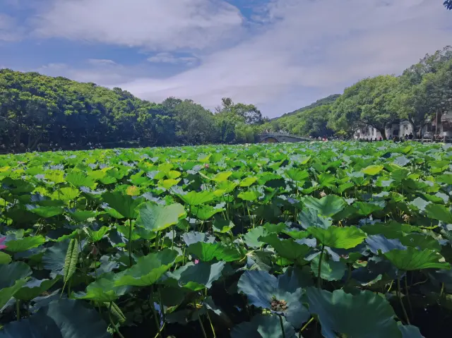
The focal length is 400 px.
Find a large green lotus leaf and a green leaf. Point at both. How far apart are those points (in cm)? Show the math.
Large green lotus leaf: at (271, 292), depth ≈ 259.9 cm
Green leaf: at (416, 259), depth ≈ 260.5 cm
Difference across the image ≈ 96.5 cm
Depth difference = 260.5 − 259.9 = 0.6 cm
Total distance = √(difference across the image² + depth difference²) = √(96.5² + 0.6²) = 96.5 cm
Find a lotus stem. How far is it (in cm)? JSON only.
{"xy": [400, 299], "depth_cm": 263.8}
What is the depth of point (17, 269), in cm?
258.5
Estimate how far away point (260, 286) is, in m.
2.603
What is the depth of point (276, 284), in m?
2.606
